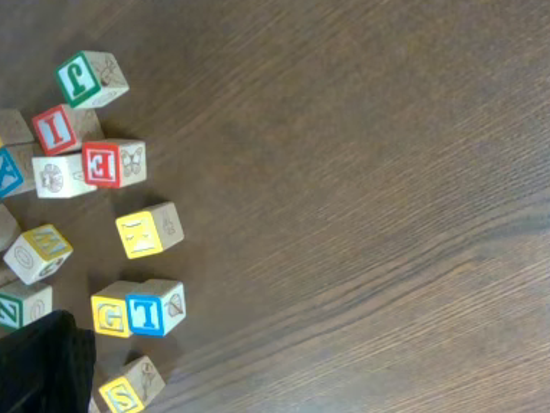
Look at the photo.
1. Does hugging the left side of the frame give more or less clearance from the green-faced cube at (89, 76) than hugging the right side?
less
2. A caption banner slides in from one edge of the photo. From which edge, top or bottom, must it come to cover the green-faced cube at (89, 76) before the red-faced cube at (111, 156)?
top
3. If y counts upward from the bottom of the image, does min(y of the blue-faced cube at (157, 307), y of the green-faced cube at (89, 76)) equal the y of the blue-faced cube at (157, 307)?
yes
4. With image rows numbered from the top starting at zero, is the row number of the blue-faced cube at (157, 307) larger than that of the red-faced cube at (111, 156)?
yes
